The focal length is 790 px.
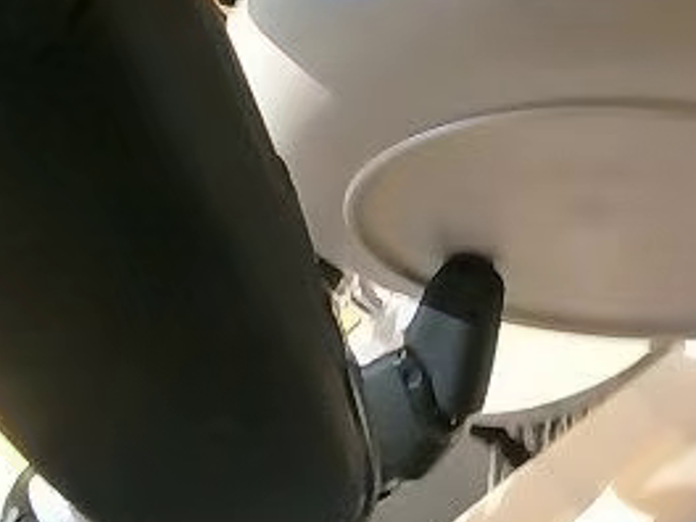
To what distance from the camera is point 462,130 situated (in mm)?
137

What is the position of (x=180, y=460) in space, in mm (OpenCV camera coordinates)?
(-18, 20, 85)

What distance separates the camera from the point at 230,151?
0.067m

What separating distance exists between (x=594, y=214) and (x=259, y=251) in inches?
4.89

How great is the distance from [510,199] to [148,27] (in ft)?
0.434

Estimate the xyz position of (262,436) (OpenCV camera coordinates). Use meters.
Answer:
(-0.009, 0.018, 0.088)

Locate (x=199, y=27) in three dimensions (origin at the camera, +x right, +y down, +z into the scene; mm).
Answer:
(-12, -18, 60)

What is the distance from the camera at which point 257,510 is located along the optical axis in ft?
0.317

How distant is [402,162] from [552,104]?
0.035m

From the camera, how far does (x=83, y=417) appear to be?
0.255ft

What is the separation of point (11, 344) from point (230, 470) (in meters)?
0.032

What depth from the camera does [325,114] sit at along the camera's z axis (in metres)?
0.131

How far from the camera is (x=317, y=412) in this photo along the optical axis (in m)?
0.093

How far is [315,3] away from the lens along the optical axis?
0.354 feet

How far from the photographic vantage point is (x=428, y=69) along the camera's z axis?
11.6 centimetres

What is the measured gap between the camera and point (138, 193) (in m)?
0.059
